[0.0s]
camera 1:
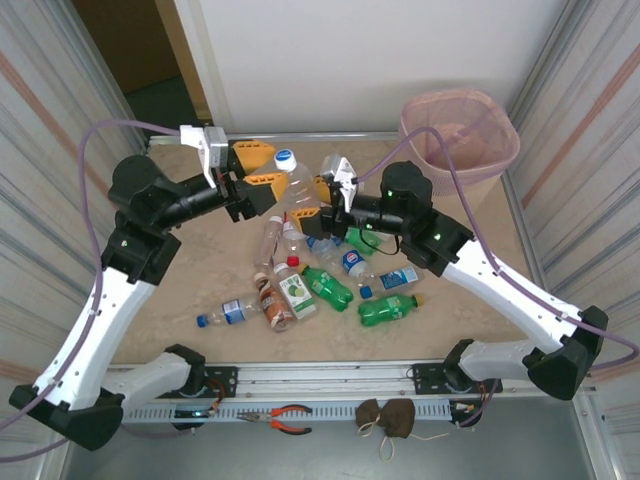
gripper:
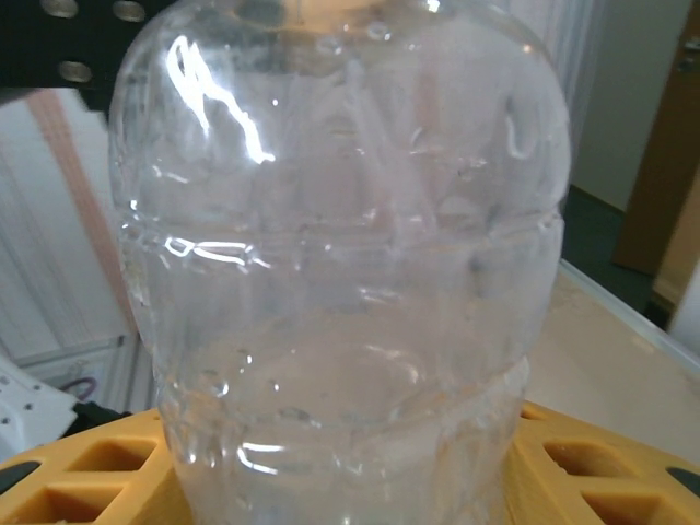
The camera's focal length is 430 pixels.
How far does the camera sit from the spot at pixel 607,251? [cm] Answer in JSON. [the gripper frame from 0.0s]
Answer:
{"answer_cm": 221.2}
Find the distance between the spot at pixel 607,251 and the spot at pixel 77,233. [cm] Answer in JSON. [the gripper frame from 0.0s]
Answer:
{"answer_cm": 235.7}
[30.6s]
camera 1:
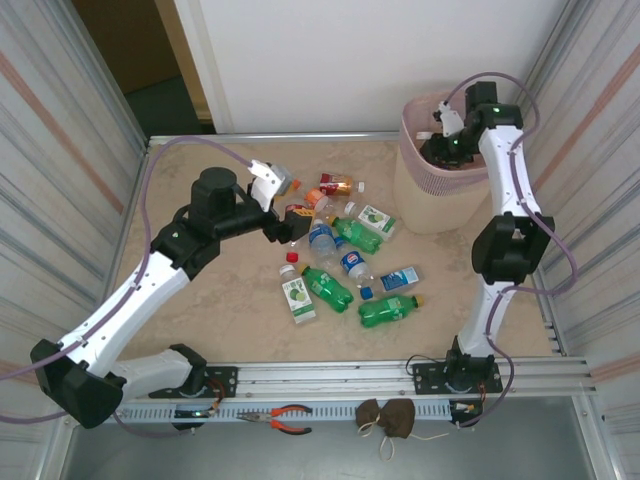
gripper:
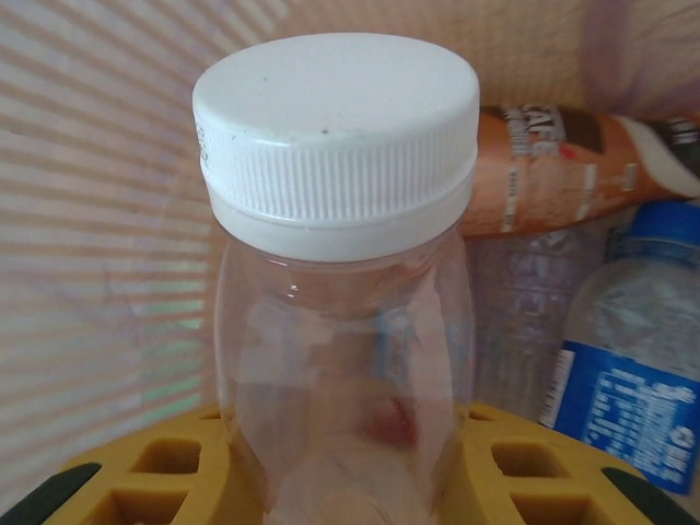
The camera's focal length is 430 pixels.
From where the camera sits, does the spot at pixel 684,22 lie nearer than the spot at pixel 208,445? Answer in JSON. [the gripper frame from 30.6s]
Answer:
{"answer": false}
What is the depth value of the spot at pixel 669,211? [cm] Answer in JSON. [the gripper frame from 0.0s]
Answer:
{"answer_cm": 181.3}
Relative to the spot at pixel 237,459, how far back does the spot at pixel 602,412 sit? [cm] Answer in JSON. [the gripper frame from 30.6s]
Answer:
{"answer_cm": 10.8}
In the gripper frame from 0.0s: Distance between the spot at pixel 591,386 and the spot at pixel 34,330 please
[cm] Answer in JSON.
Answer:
{"answer_cm": 82.6}
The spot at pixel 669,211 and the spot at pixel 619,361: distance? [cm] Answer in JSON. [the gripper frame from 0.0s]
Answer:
{"answer_cm": 159.4}
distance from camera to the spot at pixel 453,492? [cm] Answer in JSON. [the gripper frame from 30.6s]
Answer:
{"answer_cm": 7.0}
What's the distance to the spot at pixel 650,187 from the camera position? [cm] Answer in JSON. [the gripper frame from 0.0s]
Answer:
{"answer_cm": 185.5}
